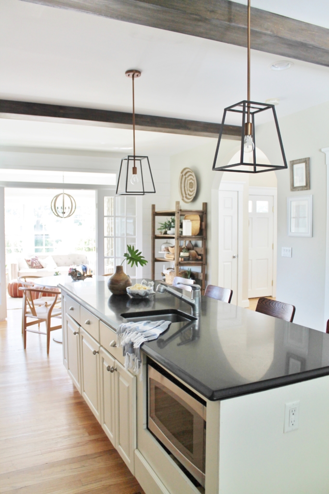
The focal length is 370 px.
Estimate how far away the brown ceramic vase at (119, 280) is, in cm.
285.5
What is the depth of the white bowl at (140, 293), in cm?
269.5
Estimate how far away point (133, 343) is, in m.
1.765
